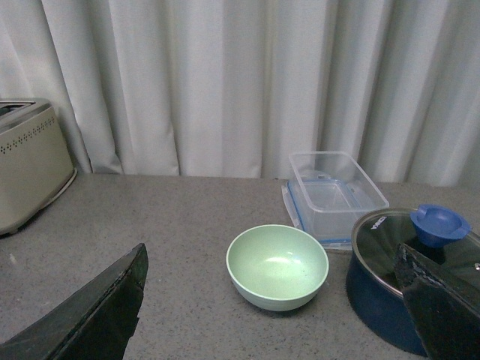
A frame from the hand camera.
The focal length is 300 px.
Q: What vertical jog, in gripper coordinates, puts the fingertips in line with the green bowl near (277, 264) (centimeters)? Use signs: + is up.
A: -25.6
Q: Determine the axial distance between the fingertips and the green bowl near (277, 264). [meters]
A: 0.249
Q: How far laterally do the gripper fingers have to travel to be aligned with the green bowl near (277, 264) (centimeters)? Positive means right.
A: 4.7
